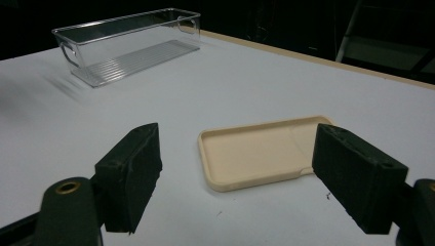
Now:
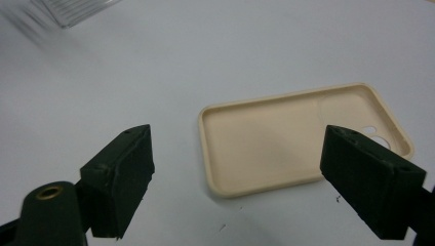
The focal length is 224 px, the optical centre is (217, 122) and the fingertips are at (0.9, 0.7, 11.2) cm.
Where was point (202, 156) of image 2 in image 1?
[202, 164]
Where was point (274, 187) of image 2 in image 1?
[261, 182]
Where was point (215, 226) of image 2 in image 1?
[213, 213]
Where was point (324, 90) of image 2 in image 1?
[293, 121]
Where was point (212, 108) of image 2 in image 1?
[208, 131]
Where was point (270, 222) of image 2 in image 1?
[260, 209]
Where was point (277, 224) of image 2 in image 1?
[266, 211]
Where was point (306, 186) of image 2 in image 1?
[288, 183]
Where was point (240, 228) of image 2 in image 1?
[234, 213]
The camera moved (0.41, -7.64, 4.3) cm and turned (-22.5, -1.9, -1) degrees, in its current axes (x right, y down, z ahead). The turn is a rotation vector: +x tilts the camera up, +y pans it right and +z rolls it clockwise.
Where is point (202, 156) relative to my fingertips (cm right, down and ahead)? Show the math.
Match in image 1: (202, 164)
Lens distortion: small
With the camera's turn undone = (202, 164) rotated by (22.5, 1.9, 1) degrees = (210, 75)
Shift in y = 75 - 156 = -81 px
Pixels from centre = 75 - 122 = -47 px
Depth = (focal length × move down - pixels from centre × move ahead) / shift = (224 × (-7.64) - (-47) × 4.3) / (-81) = (-1711.36 - (-202.1)) / (-81) = -1509.26 / (-81) = 18.6 cm
Right of the camera = (x - centre x) × depth / focal length = (202 - 217) × 18.6 / 224 = -1.2 cm
Down from the camera = (y - centre y) × depth / focal length = (156 - 122) × 18.6 / 224 = 2.8 cm
Offset = (right, down, depth) - fingertips = (-1.2, 2.8, 18.6) - (0.9, 0.7, 11.2) = (-2.1, 2.1, 7.4) cm
Is that point where the fingertips would close? no
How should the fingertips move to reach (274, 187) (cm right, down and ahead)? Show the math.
Match in image 1: (261, 182)
Lens distortion: small
With the camera's turn undone = (261, 182) rotated by (22.5, 1.9, 1) degrees = (267, 93)
Shift in y = 93 - 187 = -94 px
Pixels from centre = 93 - 122 = -29 px
Depth = (focal length × move down - pixels from centre × move ahead) / shift = (224 × (-7.64) - (-29) × 4.3) / (-94) = (-1711.36 - (-124.7)) / (-94) = -1586.66 / (-94) = 16.9 cm
Right of the camera = (x - centre x) × depth / focal length = (274 - 217) × 16.9 / 224 = 4.3 cm
Down from the camera = (y - centre y) × depth / focal length = (187 - 122) × 16.9 / 224 = 4.9 cm
Offset = (right, down, depth) - fingertips = (4.3, 4.9, 16.9) - (0.9, 0.7, 11.2) = (3.4, 4.2, 5.7) cm
Is that point where the fingertips would close? no
